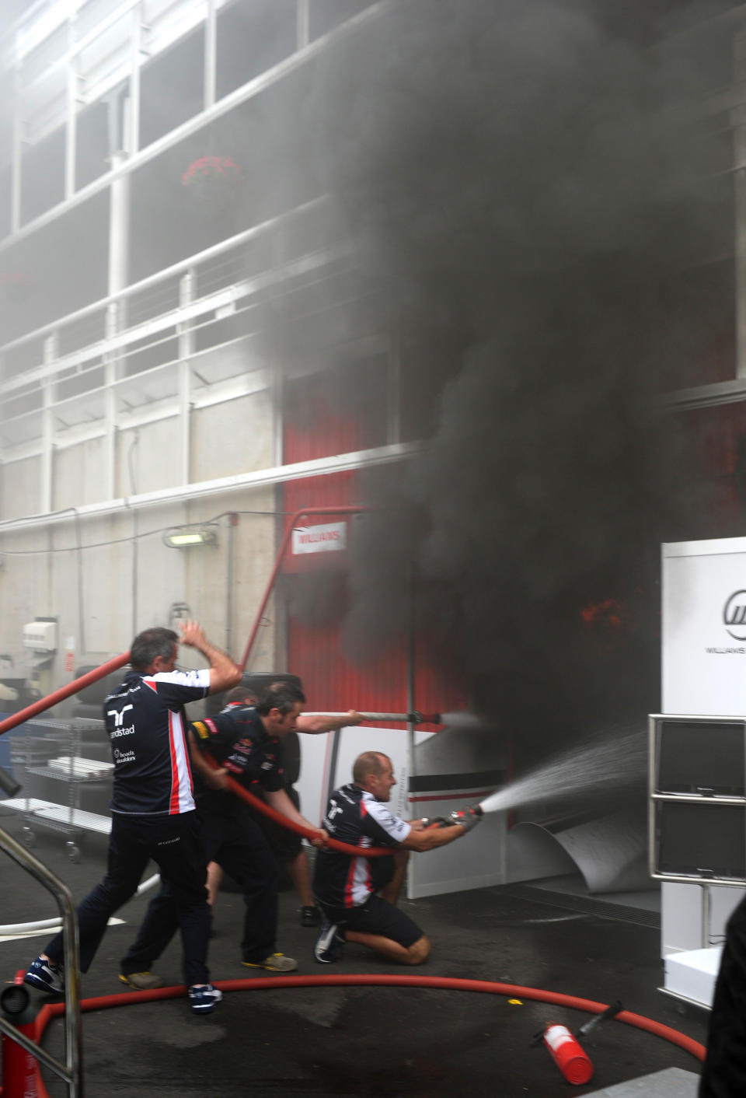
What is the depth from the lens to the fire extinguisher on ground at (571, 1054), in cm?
372.9
